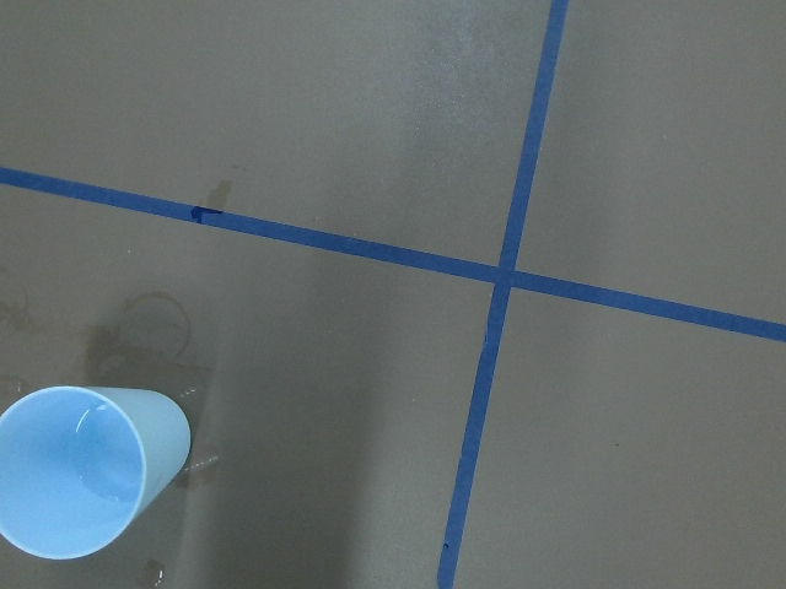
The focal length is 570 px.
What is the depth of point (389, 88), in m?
0.340
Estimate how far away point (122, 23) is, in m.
0.346
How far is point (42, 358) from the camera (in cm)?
33.6
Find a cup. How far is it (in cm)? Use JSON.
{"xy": [89, 453], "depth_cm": 31.8}
